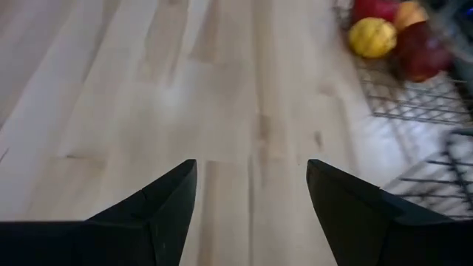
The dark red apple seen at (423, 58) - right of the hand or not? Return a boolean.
True
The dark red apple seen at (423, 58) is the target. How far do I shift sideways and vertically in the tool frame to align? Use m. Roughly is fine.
Right 0.25 meters, up 0.03 meters.
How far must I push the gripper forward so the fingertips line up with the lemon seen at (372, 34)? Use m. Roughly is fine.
0.28 meters.
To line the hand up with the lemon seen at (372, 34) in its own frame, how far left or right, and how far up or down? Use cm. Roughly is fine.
Right 19 centimeters, up 7 centimeters.
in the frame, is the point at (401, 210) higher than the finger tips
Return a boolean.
False.
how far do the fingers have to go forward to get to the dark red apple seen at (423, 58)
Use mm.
254 millimeters.
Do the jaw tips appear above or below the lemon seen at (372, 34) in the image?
Below.
